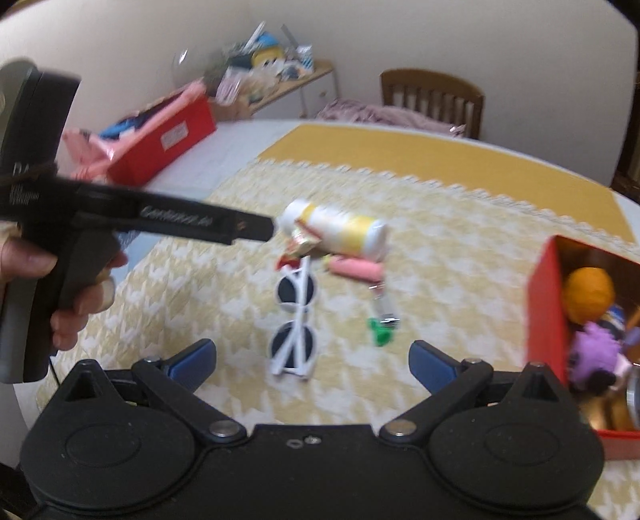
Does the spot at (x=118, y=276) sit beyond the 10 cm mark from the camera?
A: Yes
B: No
A
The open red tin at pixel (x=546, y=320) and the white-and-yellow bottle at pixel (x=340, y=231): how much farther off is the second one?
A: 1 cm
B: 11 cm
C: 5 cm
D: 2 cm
B
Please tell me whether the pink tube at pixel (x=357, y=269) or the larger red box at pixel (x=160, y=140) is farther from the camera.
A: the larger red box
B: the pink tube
A
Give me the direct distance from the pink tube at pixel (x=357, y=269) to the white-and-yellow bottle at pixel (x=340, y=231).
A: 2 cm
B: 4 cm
B
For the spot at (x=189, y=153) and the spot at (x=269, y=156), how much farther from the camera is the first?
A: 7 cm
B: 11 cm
B
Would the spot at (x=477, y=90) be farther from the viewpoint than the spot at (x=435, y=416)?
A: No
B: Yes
B
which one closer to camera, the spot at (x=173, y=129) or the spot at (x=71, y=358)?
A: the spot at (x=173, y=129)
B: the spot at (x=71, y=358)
B
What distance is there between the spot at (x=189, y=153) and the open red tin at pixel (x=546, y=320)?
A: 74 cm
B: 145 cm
A
